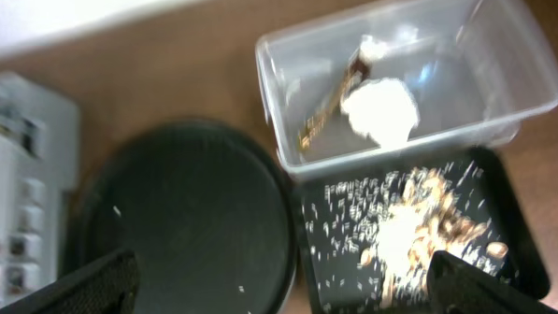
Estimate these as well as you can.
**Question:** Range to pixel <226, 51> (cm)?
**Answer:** ~54 cm

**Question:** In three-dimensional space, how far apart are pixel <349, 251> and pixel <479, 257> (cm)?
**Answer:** ~16 cm

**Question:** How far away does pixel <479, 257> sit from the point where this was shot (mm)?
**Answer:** ~385 mm

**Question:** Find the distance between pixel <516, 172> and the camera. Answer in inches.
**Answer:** ~16 in

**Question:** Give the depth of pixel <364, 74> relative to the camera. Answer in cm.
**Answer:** ~46 cm

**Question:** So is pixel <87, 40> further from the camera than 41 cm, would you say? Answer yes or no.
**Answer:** yes

